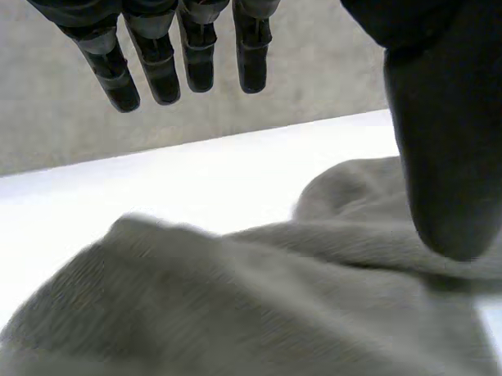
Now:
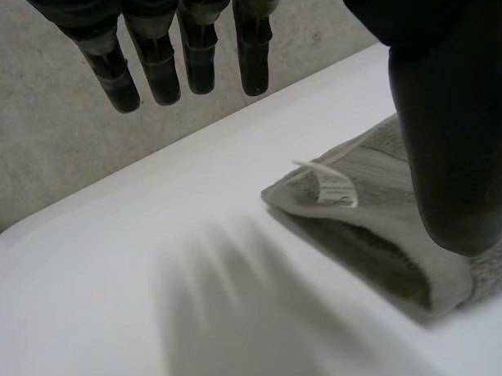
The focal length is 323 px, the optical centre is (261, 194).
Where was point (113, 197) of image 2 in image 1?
[52, 195]
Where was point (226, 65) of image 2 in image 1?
[208, 93]
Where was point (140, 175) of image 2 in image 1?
[89, 178]
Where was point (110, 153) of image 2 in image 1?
[62, 145]
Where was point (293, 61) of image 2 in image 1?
[272, 108]
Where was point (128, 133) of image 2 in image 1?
[88, 130]
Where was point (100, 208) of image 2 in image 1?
[34, 204]
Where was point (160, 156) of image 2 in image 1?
[116, 164]
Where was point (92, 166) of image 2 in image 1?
[36, 153]
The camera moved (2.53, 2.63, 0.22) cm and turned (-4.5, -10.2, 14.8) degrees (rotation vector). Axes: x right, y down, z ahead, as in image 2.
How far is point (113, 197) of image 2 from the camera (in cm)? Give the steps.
Match in image 1: (52, 195)
Lens distortion: small
With the camera's turn undone = (52, 195) rotated by (4.5, 10.2, -14.8) degrees = (129, 212)
Parallax in x = 129 − 113 = 16 px
Pixels from centre = 129 − 261 = -132 px
Depth = (focal length × move right − pixels from centre × move ahead) ÷ parallax = (323 × 2.53 − (-132) × 0.22) ÷ 16 = (817.19 − (-29.04)) ÷ 16 = 846.23 ÷ 16 = 52.9 cm
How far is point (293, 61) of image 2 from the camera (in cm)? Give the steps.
Match in image 1: (272, 108)
Lens distortion: small
With the camera's turn undone = (272, 108) rotated by (4.5, 10.2, -14.8) degrees = (304, 71)
Parallax in x = 304 − 293 = 11 px
Pixels from centre = 304 − 261 = 43 px
Depth = (focal length × move right − pixels from centre × move ahead) ÷ parallax = (323 × 2.53 − 43 × 0.22) ÷ 11 = (817.19 − 9.46) ÷ 11 = 807.73 ÷ 11 = 73.4 cm
